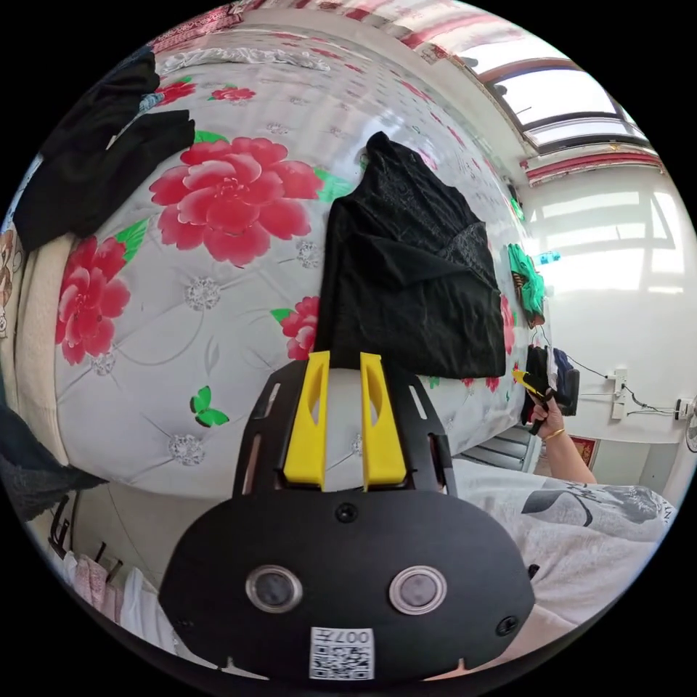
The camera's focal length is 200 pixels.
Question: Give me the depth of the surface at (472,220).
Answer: ~426 millimeters

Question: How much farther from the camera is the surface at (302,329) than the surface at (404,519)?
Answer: ~147 millimeters

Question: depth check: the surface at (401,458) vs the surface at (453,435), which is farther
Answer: the surface at (453,435)

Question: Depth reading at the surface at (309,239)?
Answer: ~194 millimeters

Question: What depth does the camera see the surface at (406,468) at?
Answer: ~63 millimeters

